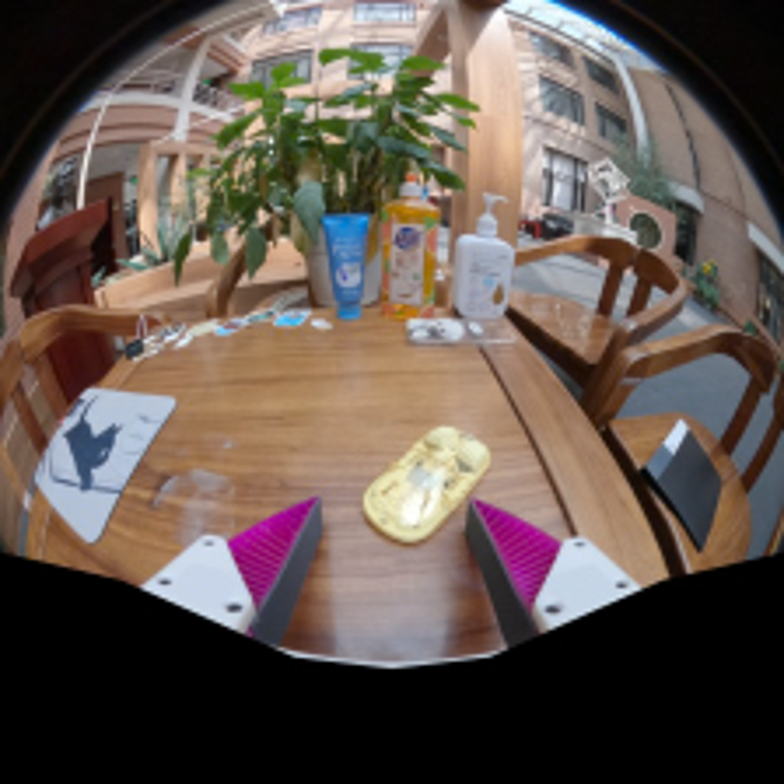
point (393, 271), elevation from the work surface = 8 cm
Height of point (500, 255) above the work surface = 11 cm
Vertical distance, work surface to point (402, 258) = 10 cm
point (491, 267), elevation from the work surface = 9 cm
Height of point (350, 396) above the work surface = 0 cm
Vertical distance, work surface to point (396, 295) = 4 cm
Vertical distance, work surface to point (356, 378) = 0 cm
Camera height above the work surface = 19 cm
